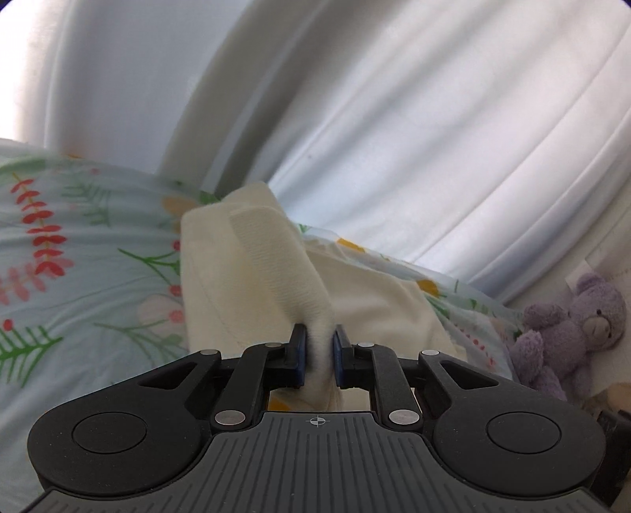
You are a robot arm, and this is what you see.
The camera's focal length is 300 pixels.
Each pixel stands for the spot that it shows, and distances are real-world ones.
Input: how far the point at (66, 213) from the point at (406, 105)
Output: About 398 mm.
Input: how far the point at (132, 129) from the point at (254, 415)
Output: About 336 mm.
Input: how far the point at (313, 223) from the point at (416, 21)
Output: About 331 mm.
